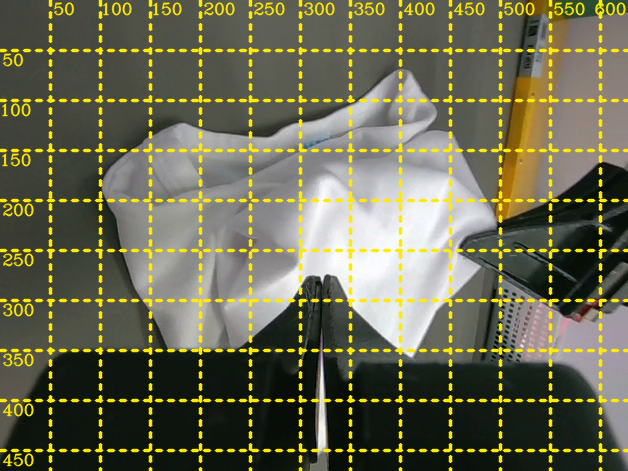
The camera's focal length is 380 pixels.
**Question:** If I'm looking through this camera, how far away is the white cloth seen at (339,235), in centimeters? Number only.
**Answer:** 18.8

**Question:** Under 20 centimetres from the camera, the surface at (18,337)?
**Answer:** Yes.

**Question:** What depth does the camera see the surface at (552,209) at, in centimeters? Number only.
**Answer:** 26.3

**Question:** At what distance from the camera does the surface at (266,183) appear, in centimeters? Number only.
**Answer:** 18.6

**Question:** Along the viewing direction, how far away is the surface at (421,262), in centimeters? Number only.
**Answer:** 24.6

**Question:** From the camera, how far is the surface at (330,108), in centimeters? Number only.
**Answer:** 22.7

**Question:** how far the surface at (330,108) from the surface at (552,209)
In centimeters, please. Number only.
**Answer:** 17.0

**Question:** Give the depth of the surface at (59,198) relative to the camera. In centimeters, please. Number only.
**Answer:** 13.1

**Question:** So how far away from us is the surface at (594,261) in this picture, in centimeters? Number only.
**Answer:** 24.9

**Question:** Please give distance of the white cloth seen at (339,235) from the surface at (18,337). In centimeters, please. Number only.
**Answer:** 13.2

